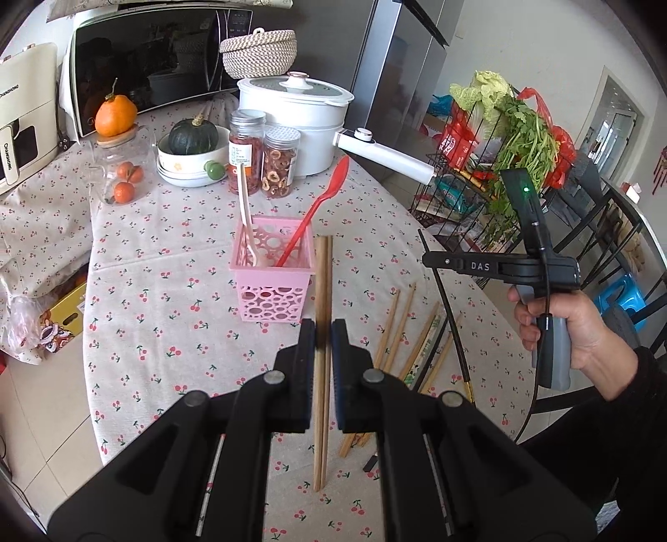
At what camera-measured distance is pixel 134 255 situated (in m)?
0.300

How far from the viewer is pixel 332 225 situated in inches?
16.99

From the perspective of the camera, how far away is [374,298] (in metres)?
0.345

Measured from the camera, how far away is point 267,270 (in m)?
0.219

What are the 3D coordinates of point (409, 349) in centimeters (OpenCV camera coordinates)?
(11.0, 11.0, 29.8)

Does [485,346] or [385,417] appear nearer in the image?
[385,417]

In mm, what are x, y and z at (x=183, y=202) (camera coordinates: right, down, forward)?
(-242, -105, 392)

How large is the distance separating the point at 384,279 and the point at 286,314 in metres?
0.164

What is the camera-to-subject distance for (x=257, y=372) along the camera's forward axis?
9.72 inches

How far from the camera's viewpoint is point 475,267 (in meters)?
0.190

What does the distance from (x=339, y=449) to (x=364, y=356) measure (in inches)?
7.37

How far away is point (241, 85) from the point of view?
372 millimetres

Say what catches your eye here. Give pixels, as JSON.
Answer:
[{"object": "cream appliance", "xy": [21, 121]}]

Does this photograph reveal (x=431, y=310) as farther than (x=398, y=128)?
No

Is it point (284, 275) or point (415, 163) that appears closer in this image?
point (284, 275)

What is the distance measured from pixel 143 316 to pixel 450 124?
0.672 meters

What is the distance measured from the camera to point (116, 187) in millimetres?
336

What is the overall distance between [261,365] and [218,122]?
0.675m
